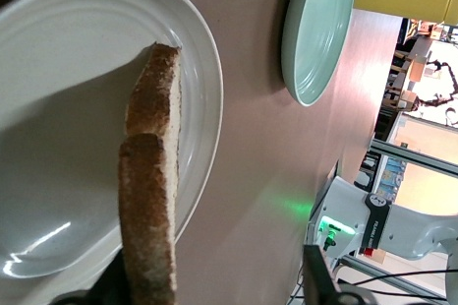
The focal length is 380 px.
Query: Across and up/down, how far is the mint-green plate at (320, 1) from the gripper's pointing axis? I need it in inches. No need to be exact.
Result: The gripper should go 4 inches to the right and 7 inches up.
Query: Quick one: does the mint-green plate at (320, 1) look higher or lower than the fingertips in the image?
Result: The mint-green plate at (320, 1) is higher in the image.
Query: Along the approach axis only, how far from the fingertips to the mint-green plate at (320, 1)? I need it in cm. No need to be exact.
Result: Around 33 centimeters forward.
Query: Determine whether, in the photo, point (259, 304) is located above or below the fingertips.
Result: Point (259, 304) appears below the fingertips in the photo.
